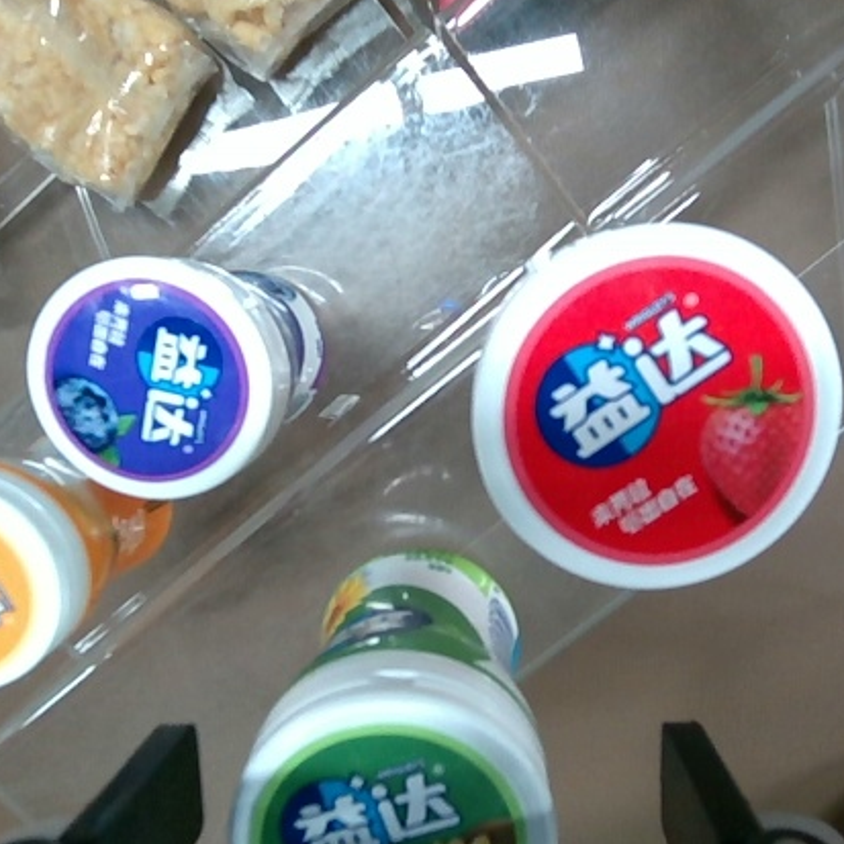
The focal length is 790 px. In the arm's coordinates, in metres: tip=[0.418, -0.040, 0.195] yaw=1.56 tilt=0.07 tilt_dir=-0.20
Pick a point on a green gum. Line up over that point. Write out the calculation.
Green gum: pixel (399, 820)
Going straight down, the gripper lands at: (437, 731)
Offset right in the image ≈ -0.004 m
Offset up in the image ≈ 0.000 m
Image right, in the arm's axes = (cos(yaw), sin(yaw)) = (cos(1.56), sin(1.56)) = (0.011, 1.000)
Image up, in the arm's axes = (-sin(yaw), cos(yaw)) = (-1.000, 0.011)
Move = offset right * image right + offset up * image up = -0.004 * (0.011, 1.000) + 0.000 * (-1.000, 0.011) = (0.000, -0.004) m
New position = tip + move = (0.418, -0.040) + (0.000, -0.004) = (0.418, -0.044) m
Length of the move = sqrt(0.000^2 + (-0.004)^2) = 0.004 m
Lined up before moving (within 0.02 m)? 0.004 < 0.02, so yes
